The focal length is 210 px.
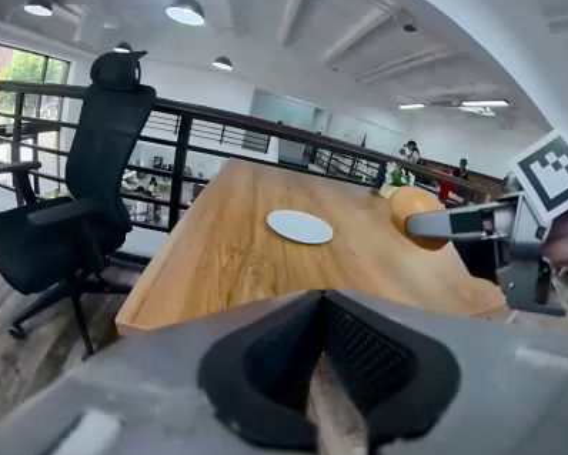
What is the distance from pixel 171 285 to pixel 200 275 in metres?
0.042

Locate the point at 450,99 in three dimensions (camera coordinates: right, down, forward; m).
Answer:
(3.976, -2.916, 3.602)

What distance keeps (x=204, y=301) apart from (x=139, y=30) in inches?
277.04

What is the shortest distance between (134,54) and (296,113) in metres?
5.737

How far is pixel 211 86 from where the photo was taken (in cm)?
478.1

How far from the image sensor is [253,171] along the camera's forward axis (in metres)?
0.881

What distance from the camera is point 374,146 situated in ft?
17.876

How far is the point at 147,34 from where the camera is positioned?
12.348 feet

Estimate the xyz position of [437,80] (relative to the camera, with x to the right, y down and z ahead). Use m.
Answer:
(3.577, -3.303, 3.466)

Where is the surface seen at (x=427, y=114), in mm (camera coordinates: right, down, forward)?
(4128, -3108, 4767)

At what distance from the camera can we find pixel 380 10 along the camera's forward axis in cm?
217.2

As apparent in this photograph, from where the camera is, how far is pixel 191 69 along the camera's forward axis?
14.723ft

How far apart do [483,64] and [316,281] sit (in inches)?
95.04

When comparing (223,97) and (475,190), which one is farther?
(223,97)

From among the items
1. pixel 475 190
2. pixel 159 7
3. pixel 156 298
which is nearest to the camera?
pixel 156 298

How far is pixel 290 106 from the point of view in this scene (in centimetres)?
550.2

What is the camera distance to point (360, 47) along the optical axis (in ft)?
11.472

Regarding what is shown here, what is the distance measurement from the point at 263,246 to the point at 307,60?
6328 millimetres

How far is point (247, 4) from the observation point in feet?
9.695

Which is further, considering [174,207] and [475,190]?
[475,190]

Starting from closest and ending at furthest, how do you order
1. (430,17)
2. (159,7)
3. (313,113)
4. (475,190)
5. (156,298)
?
(156,298), (430,17), (475,190), (159,7), (313,113)

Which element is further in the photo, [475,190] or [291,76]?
[291,76]

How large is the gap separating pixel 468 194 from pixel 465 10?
1730 mm
